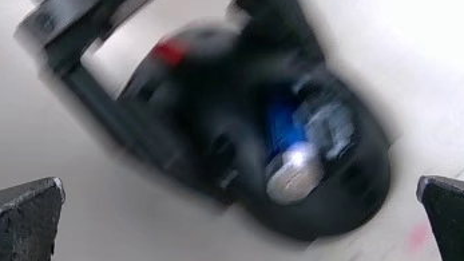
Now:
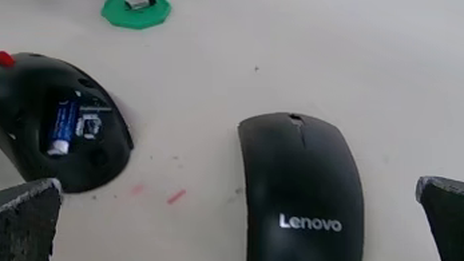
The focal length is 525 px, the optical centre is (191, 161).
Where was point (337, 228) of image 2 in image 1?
out of view
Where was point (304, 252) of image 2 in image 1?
out of view
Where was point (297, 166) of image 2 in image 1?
out of view
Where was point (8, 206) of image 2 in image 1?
on the gripper
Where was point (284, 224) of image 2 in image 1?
out of view
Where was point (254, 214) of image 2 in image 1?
out of view
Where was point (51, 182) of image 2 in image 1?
on the gripper
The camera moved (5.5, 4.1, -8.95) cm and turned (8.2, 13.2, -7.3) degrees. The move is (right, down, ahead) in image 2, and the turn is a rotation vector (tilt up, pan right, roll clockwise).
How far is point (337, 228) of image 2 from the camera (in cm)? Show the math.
Match in image 1: out of view, so can't triangulate
Depth by eye: about 22.4 cm
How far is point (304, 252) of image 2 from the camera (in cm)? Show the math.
Match in image 1: out of view, so can't triangulate
Depth by eye: about 21.9 cm
